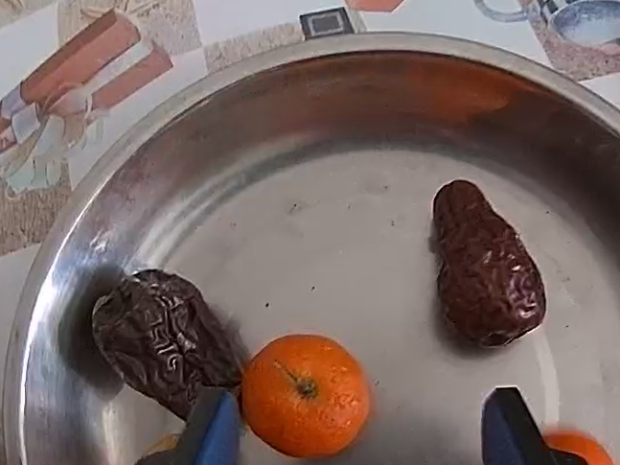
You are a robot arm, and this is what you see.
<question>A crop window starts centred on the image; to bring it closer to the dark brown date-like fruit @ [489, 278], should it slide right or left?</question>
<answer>Right.</answer>
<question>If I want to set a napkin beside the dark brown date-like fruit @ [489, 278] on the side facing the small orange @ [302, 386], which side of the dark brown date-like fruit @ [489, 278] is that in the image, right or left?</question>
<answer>Left.</answer>
